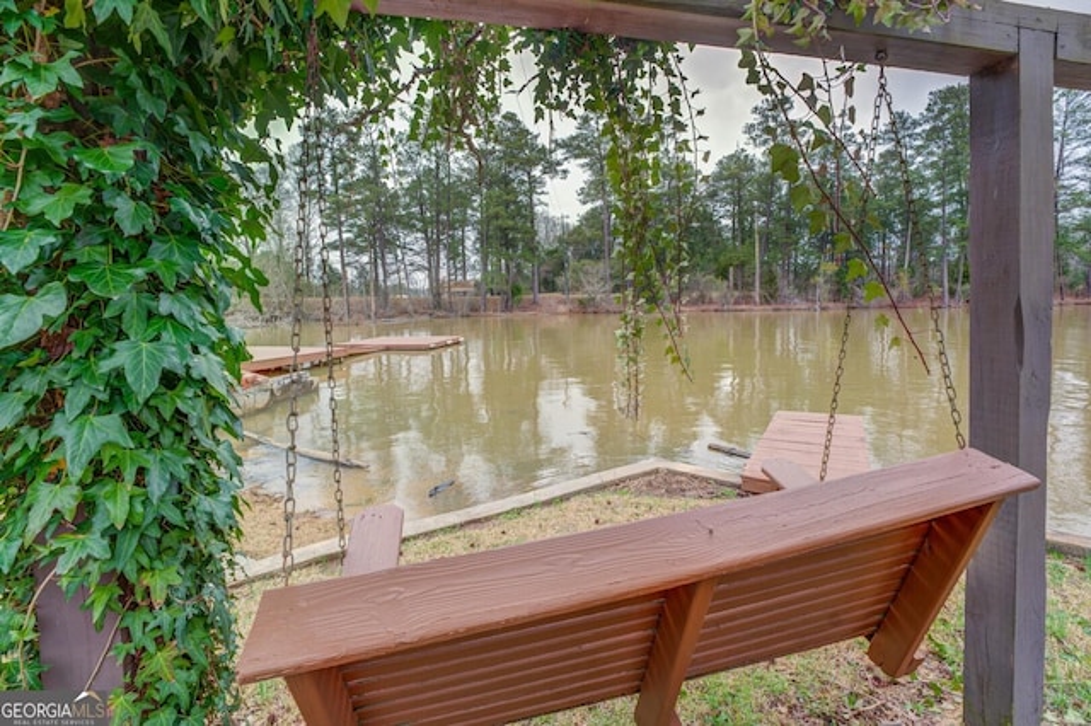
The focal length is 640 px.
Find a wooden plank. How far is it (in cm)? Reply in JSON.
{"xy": [600, 566], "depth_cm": 106.1}
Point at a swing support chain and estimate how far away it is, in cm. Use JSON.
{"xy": [297, 302], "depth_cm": 150.7}
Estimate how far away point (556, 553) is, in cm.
109.2
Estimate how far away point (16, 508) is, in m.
1.19
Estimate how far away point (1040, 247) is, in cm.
150.9
